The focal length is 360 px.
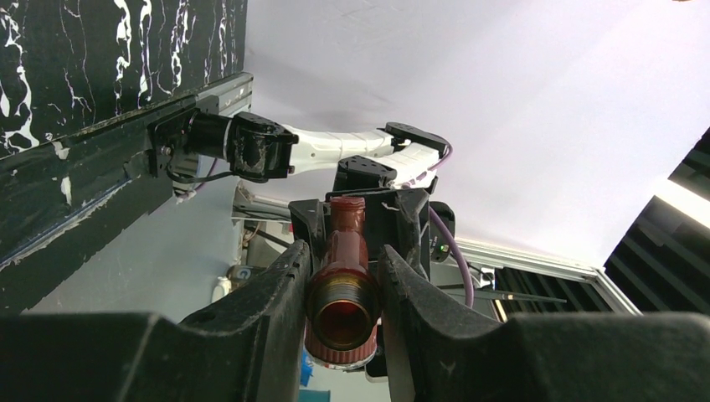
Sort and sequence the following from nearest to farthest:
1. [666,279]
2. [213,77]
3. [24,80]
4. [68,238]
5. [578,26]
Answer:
[24,80]
[68,238]
[213,77]
[578,26]
[666,279]

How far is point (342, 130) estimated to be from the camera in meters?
0.786

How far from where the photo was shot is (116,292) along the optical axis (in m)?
0.419

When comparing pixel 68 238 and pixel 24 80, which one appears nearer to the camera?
pixel 24 80

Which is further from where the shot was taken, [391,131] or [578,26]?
[578,26]

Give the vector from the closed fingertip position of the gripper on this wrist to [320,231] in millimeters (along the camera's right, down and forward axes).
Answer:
(-13, -3, 53)

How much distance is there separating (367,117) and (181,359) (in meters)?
0.760

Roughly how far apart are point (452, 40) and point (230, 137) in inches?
18.48

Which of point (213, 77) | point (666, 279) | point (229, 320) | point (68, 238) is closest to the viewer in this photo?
point (229, 320)

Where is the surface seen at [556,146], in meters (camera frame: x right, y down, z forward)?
(0.445, -0.125, 0.769)

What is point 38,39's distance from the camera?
25.4 cm

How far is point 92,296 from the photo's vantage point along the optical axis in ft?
1.227

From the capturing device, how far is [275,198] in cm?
87.0

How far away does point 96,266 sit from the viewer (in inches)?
14.58

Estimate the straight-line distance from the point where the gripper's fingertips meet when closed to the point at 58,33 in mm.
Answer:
286

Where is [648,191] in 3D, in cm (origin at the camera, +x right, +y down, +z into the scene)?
(67.5, -3.0, 80.4)

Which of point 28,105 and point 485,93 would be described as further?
point 485,93

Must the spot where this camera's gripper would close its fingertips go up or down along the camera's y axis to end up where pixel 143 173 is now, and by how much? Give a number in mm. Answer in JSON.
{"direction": "up", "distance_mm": 54}

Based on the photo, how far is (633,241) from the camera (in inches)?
92.98

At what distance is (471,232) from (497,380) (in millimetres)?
888

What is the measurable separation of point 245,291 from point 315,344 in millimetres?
43

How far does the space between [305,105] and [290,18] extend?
0.168 m

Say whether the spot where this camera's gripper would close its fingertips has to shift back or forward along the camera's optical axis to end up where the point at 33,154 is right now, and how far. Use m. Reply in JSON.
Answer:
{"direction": "forward", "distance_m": 0.121}

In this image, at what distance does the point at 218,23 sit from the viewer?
55.0 cm

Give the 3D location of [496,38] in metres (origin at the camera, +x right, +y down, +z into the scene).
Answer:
(0.282, -0.318, 0.686)

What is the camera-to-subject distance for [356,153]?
0.566 m

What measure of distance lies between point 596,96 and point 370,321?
82.1cm
